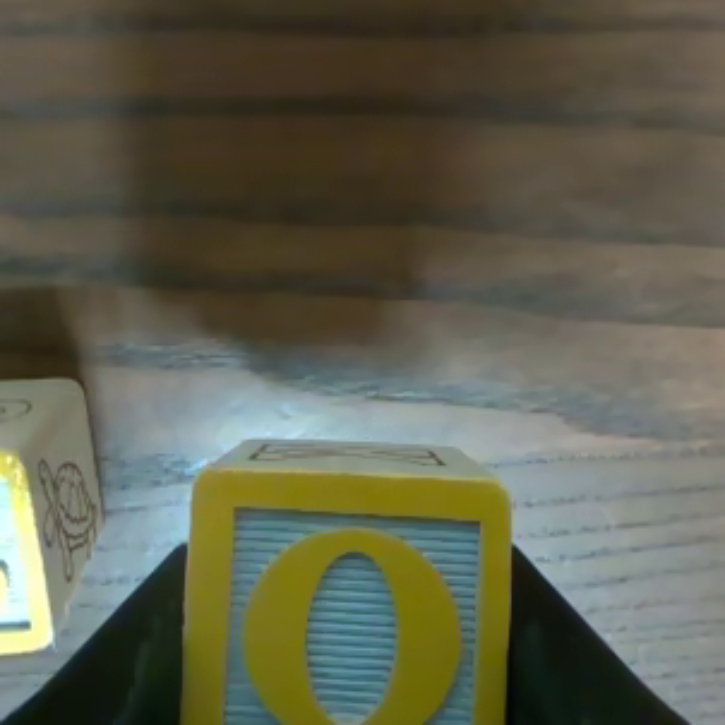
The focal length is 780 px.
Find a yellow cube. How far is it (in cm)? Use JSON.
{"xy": [351, 543], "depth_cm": 7.1}
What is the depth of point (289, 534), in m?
0.072
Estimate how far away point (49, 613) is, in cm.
10.4
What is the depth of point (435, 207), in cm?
12.6
